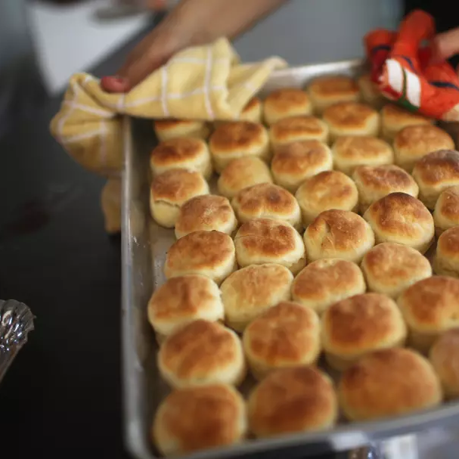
**Question:** How far is it from the golden brown biscuit at [388, 386] over to the yellow kitchen towel at [156, 100], in cm? Tell me briefly.
**Answer:** 39.1 cm or so.

**Question:** How far is it from the spot at [391, 326] over to the spot at [271, 203], in cm? Tell me briefly.
**Answer:** 17.6 cm or so.

**Question:** How far is it from the spot at [378, 233] over to the spot at [16, 202], in cm? Tell me briefly.
**Answer:** 40.2 cm or so.

